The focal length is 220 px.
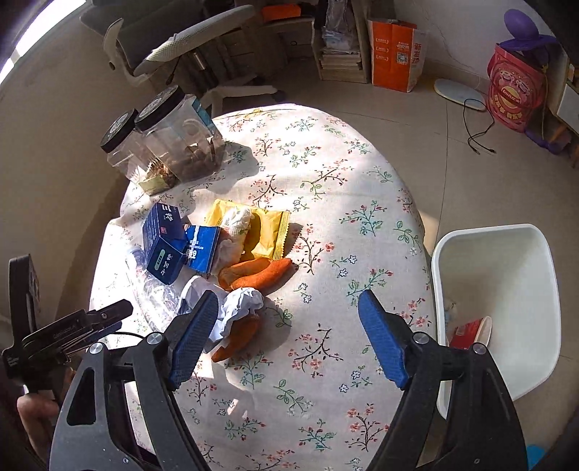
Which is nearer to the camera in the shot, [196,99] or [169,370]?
[169,370]

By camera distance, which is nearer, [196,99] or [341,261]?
[341,261]

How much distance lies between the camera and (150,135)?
0.889ft

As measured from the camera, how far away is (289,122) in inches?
14.54

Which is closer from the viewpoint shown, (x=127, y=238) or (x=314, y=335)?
(x=314, y=335)

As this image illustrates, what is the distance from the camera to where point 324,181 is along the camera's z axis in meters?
0.283

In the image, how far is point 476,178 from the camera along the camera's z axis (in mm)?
487

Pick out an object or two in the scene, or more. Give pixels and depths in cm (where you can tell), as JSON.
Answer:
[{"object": "white bin", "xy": [506, 261]}, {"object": "paper cup", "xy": [481, 329]}, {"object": "wad", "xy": [235, 307], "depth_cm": 19.1}]

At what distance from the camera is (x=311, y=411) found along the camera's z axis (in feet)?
0.579

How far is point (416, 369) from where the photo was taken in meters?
0.057

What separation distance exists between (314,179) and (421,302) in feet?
0.658

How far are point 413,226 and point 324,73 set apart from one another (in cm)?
101.5

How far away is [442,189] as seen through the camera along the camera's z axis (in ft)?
1.674

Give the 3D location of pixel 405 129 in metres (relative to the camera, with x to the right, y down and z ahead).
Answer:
(0.405, -0.374, 0.639)

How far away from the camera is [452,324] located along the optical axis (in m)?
0.342

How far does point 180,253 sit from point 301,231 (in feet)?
0.490

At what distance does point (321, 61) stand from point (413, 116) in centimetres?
52.6

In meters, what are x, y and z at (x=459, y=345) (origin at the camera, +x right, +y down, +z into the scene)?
(0.345, 0.221, 0.313)
